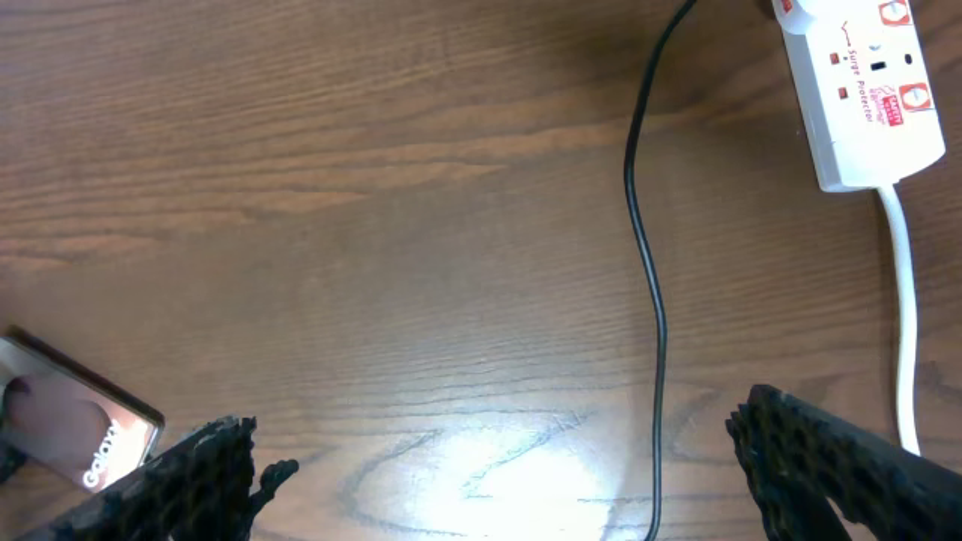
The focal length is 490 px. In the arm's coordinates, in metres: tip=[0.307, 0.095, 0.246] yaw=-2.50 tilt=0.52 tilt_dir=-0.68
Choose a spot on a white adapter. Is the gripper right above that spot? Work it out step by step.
White adapter: at (866, 99)
Where the gripper would land: (527, 342)
Offset right in the picture ≈ 0.207 m
Offset up in the picture ≈ 0.154 m
Picture right, in the arm's axes = (cos(yaw), sin(yaw)) = (cos(-2.50), sin(-2.50)) = (-0.801, -0.598)
Picture up, in the arm's axes = (-sin(yaw), cos(yaw)) = (0.598, -0.801)
Move = offset right × picture right + offset up × picture up = 0.207 × (-0.801, -0.598) + 0.154 × (0.598, -0.801) = (-0.074, -0.247) m
New position = tip + move = (0.307, 0.095) + (-0.074, -0.247) = (0.233, -0.152) m
Distance to move = √((-0.074)² + (-0.247)²) = 0.258 m
Lined up (within 0.02 m)? 0.258 ≥ 0.02, so no
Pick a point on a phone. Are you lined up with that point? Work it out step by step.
Phone: at (75, 421)
Where the gripper would land: (527, 342)
Offset right in the picture ≈ -0.359 m
Offset up in the picture ≈ -0.070 m
Picture right, in the arm's axes = (cos(yaw), sin(yaw)) = (cos(-2.50), sin(-2.50)) = (-0.801, -0.598)
Picture up, in the arm's axes = (-sin(yaw), cos(yaw)) = (0.598, -0.801)
Move = offset right × picture right + offset up × picture up = -0.359 × (-0.801, -0.598) + (-0.070) × (0.598, -0.801) = (0.246, 0.271) m
New position = tip + move = (0.307, 0.095) + (0.246, 0.271) = (0.553, 0.366) m
Distance to move = √(0.246² + 0.271²) = 0.366 m
Lined up (within 0.02 m)? 0.366 ≥ 0.02, so no
